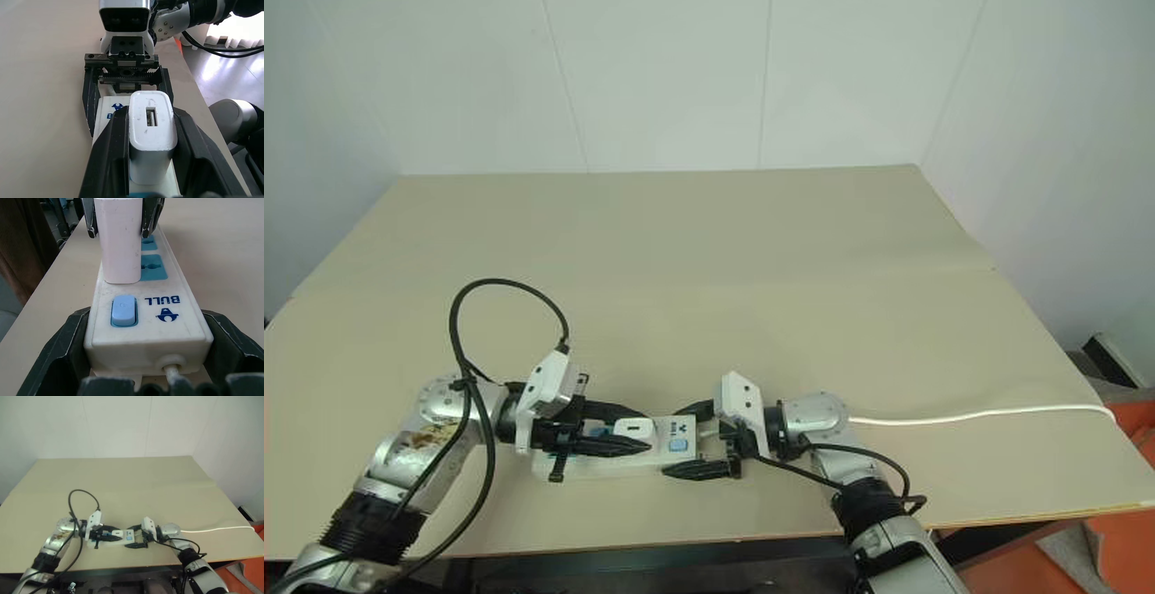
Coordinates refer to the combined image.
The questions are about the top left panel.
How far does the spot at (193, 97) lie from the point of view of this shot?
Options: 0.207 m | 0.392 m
0.207 m
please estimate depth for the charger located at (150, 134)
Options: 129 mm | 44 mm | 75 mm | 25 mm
75 mm
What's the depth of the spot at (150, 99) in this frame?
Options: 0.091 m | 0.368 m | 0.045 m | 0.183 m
0.091 m
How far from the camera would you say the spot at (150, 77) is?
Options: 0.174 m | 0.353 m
0.174 m
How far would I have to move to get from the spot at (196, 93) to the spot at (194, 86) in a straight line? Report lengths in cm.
1.4 cm
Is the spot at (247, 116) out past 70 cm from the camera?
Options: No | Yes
No
